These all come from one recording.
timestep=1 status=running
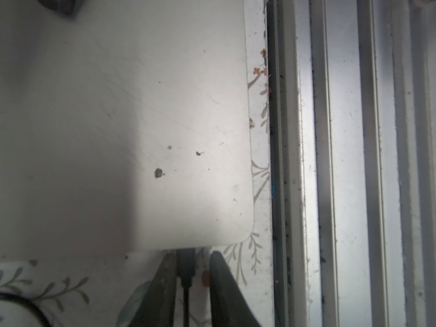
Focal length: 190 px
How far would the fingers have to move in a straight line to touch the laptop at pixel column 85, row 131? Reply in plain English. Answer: Straight-line range from the fingertips to the laptop at pixel column 85, row 131: 8.0 centimetres.
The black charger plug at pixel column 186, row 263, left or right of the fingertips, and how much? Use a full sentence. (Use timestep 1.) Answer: For the fingers to line up with the black charger plug at pixel column 186, row 263, the hand should shift 0.6 centimetres left.
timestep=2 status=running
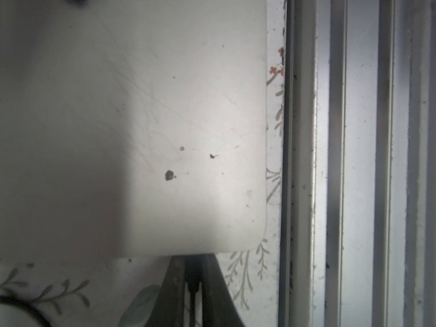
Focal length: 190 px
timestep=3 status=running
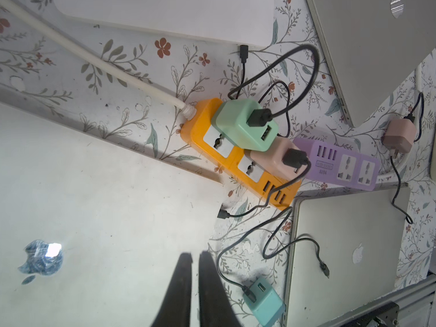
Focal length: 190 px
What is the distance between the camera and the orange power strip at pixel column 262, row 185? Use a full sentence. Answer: The camera sees the orange power strip at pixel column 262, row 185 at a depth of 21.9 centimetres.
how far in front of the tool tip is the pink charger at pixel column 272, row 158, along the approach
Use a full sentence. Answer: The approach depth from the fingertips to the pink charger at pixel column 272, row 158 is about 8.5 centimetres.
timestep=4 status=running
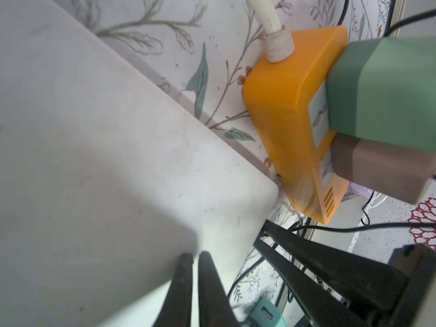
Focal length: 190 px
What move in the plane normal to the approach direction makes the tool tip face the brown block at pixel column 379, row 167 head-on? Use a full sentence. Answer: Relative to where the gripper currently aims, the brown block at pixel column 379, row 167 lies 10.3 centimetres right and 3.2 centimetres up.
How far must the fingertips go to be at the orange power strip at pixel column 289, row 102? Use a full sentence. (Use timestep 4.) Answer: Measured at the fingertips, my distance to the orange power strip at pixel column 289, row 102 is 8.3 centimetres.
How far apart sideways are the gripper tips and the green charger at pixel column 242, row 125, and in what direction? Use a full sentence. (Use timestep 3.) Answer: Measured left/right from the fingertips, the green charger at pixel column 242, row 125 sits 3.3 centimetres right.
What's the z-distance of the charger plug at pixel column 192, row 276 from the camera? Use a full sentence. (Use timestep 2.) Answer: The charger plug at pixel column 192, row 276 lies at roughly 8.7 centimetres from the camera.
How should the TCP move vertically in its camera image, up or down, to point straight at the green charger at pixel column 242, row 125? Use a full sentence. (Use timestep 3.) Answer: In the camera picture, the vertical way to aim at the green charger at pixel column 242, row 125 is up.
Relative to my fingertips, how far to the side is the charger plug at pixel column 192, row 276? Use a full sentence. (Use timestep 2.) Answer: The lateral move that lines the hand up with the charger plug at pixel column 192, row 276 is 0.3 centimetres left.
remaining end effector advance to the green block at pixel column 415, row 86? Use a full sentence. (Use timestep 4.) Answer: Moving straight along its axis, the tool tip reaches the level of the green block at pixel column 415, row 86 after 1.1 centimetres.
